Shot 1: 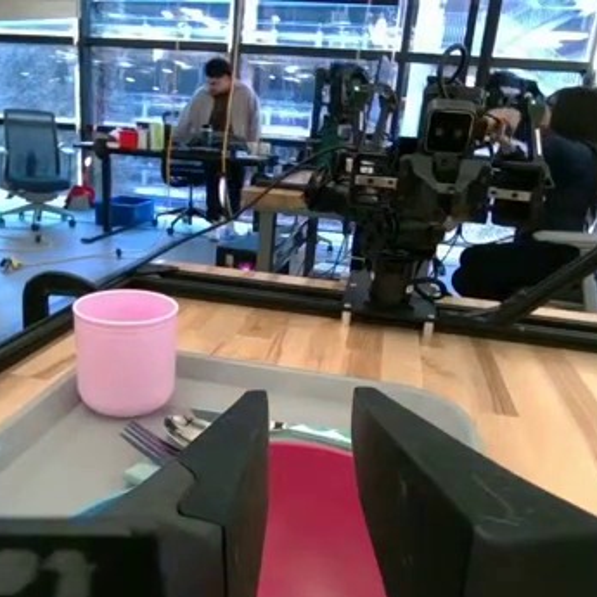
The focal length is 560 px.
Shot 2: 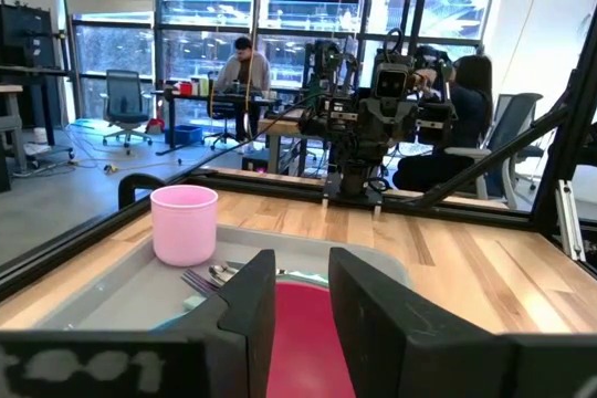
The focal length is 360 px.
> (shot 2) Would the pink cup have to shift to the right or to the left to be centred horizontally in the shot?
Right
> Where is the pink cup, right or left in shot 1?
Left
